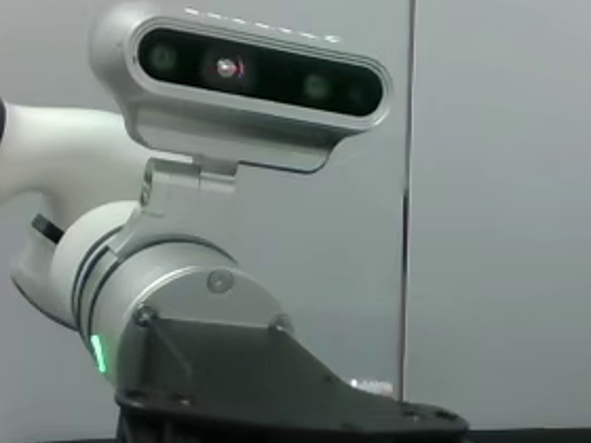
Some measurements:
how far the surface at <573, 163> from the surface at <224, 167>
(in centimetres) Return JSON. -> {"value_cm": 38.8}
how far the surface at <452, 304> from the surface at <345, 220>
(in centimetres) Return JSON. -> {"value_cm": 8.7}
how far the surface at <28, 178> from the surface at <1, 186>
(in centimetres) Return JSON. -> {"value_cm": 1.0}
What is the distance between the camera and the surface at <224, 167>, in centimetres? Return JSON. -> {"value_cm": 42.7}
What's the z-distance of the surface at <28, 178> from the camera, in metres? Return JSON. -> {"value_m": 0.471}
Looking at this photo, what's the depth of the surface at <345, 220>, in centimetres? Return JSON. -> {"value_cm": 76.7}
